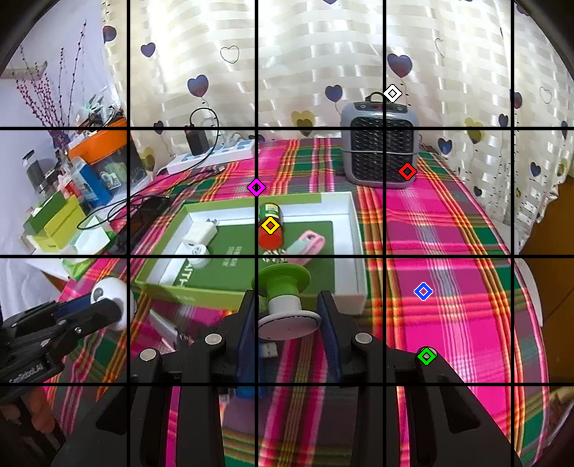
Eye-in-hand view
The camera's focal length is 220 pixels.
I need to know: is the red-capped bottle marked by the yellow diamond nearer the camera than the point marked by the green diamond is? nope
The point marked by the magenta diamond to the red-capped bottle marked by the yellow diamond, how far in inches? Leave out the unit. 5.9
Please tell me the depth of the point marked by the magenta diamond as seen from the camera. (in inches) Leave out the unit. 14.5
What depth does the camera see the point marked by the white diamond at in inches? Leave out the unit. 15.8
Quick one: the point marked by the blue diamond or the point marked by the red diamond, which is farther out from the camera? point marked by the red diamond
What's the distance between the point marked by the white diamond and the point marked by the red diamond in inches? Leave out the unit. 11.7
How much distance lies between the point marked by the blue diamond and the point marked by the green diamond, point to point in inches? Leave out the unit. 5.9
